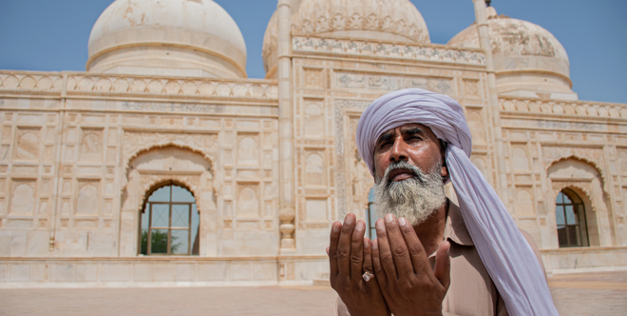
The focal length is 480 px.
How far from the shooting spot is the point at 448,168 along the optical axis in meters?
1.41

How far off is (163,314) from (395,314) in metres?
4.38

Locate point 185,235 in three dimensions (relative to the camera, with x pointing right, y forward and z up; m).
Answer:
(-3.05, 11.42, -1.85)

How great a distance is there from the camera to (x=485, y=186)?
127cm

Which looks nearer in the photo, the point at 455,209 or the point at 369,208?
the point at 455,209

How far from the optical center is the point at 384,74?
1210 centimetres

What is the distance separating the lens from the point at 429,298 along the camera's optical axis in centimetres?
100

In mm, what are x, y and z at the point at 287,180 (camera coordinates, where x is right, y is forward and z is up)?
(-599, 10977, -512)

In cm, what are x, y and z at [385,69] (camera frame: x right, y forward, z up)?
(181, 1211, 225)

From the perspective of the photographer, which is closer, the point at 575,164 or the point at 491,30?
the point at 575,164

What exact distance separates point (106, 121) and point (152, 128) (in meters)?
1.02

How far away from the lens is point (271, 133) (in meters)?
11.5

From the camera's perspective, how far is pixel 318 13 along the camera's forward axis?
14641mm

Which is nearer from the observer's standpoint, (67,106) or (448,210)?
(448,210)

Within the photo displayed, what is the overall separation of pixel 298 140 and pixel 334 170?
1.11m

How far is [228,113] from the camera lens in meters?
11.4

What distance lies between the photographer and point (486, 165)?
12.2 m

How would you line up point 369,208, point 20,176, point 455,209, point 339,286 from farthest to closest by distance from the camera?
point 369,208 > point 20,176 > point 455,209 > point 339,286

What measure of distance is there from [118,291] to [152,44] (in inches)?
312

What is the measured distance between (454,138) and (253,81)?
10.5m

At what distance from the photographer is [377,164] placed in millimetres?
1463

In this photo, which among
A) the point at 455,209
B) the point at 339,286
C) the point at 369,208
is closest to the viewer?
the point at 339,286

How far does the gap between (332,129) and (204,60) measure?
5.05 m
